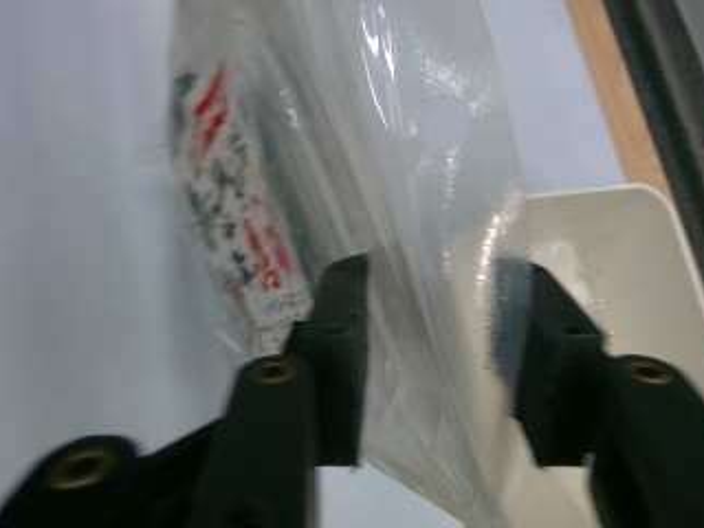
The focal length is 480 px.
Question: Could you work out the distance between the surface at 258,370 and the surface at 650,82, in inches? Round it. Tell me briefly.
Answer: Somewhere around 62 inches.

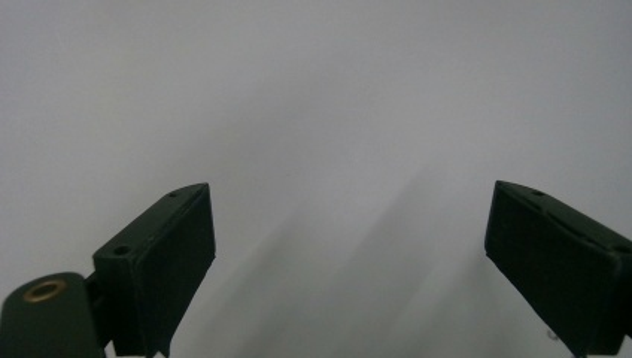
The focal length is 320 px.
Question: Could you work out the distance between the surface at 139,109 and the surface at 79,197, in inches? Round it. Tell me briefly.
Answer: Somewhere around 2 inches.

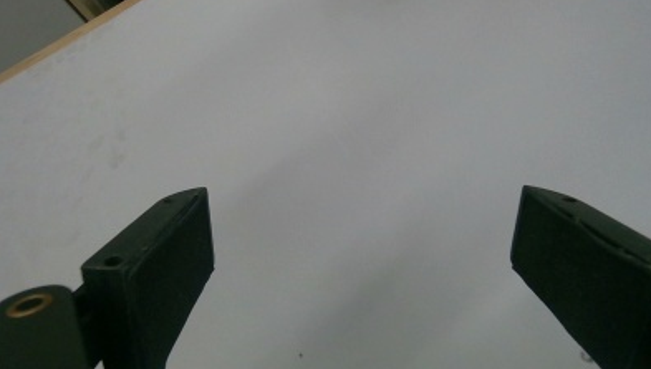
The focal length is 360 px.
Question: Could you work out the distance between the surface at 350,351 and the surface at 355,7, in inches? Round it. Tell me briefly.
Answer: Somewhere around 9 inches.

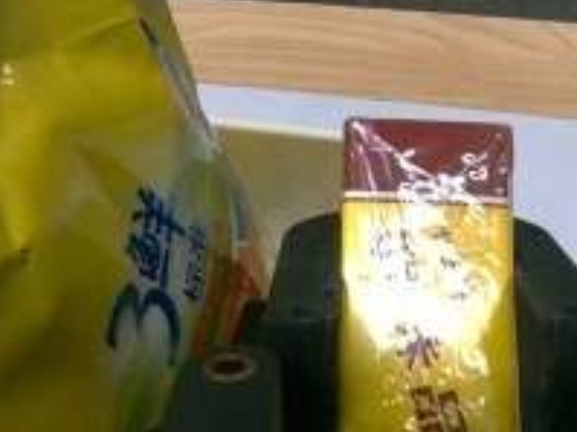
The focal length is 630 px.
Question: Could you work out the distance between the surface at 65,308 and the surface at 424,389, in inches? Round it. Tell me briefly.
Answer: Somewhere around 2 inches.

